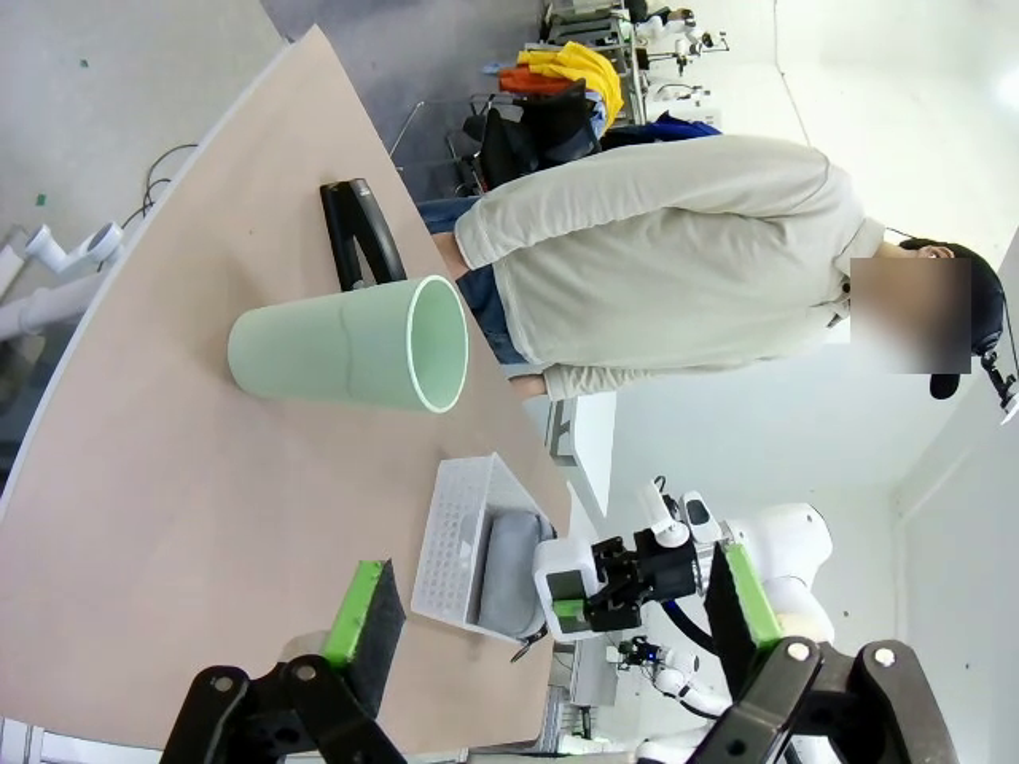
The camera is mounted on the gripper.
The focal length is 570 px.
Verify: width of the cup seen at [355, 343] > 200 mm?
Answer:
nope
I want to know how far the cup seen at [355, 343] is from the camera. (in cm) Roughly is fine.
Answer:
33 cm
